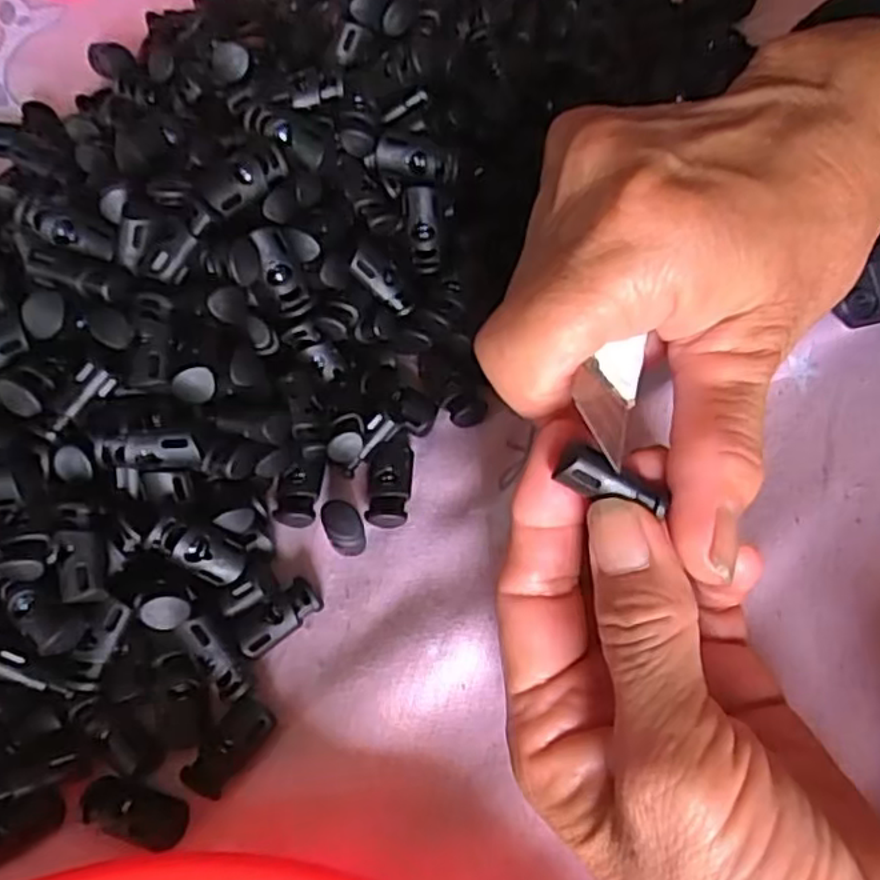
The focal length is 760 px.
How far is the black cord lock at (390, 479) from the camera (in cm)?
24.8
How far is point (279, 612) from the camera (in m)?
0.23
